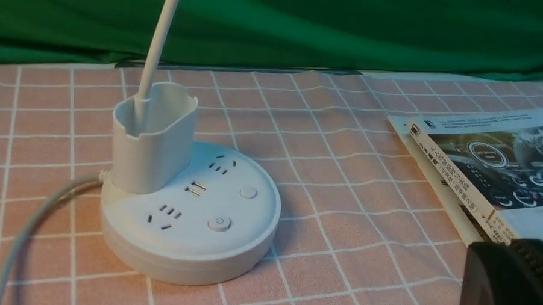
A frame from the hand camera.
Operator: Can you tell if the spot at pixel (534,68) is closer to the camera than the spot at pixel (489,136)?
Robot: no
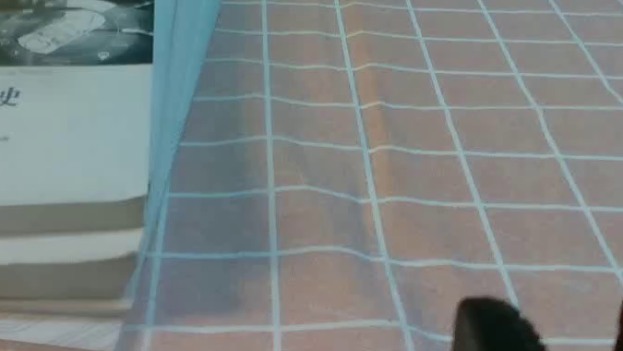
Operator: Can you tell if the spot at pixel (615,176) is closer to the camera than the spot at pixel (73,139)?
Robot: no
